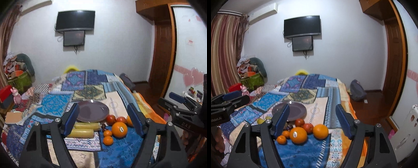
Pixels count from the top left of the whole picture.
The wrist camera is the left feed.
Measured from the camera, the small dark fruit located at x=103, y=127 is 12.2 in away.
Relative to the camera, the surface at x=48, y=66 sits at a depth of 50.1 in.
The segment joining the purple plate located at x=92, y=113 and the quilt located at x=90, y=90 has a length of 10.0 in.
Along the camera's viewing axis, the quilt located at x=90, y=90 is 24.4 in out.
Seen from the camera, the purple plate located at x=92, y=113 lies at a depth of 15.3 in.
